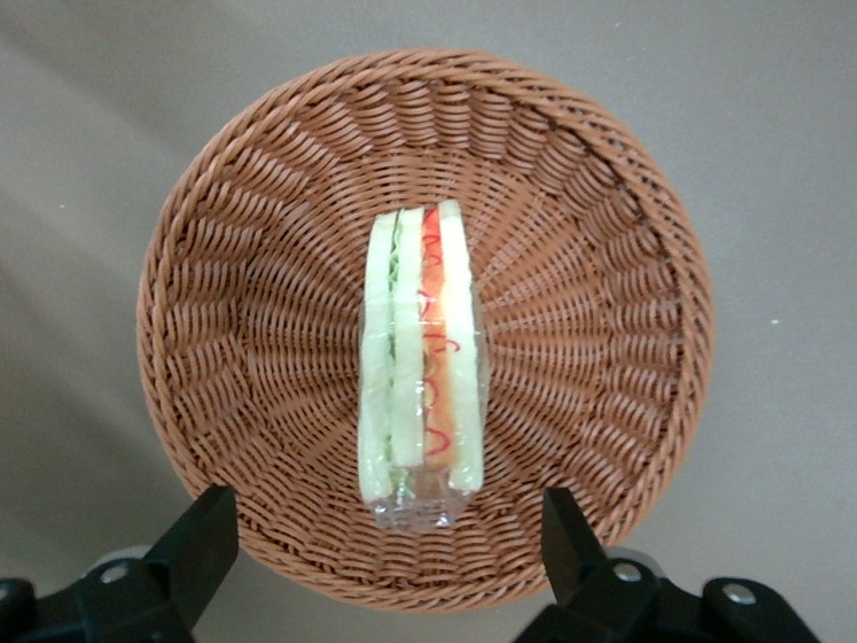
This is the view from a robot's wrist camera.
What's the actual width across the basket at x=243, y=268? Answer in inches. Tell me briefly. About 11.4 in, judging by the image.
